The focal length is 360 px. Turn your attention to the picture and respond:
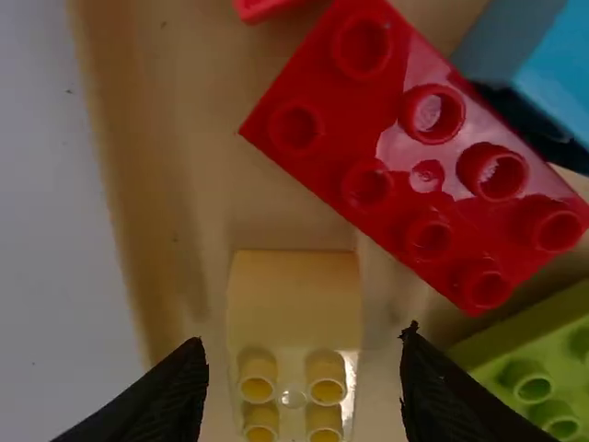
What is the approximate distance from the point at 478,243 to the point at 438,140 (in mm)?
25

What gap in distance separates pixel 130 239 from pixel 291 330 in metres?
0.052

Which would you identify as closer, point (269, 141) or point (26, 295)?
point (269, 141)

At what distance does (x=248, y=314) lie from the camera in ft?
0.281

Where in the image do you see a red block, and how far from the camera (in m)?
[405, 157], 0.067 m

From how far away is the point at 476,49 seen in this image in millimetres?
68

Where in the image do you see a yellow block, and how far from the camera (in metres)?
(294,298), 0.087 metres

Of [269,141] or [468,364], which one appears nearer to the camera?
[269,141]

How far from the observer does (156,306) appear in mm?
108

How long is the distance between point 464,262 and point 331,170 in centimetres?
3.5

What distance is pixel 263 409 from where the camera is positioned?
0.091m

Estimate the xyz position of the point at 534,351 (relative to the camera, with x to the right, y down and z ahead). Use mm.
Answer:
(55, 30, 84)

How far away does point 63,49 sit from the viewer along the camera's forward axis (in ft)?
0.278

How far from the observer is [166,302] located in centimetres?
10.7

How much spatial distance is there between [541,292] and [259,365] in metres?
0.081

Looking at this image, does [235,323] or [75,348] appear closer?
[235,323]

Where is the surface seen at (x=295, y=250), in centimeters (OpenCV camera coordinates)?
(-0.2, 0.7, 9.9)

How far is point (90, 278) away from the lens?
11.0cm

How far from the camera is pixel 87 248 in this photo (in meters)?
0.106
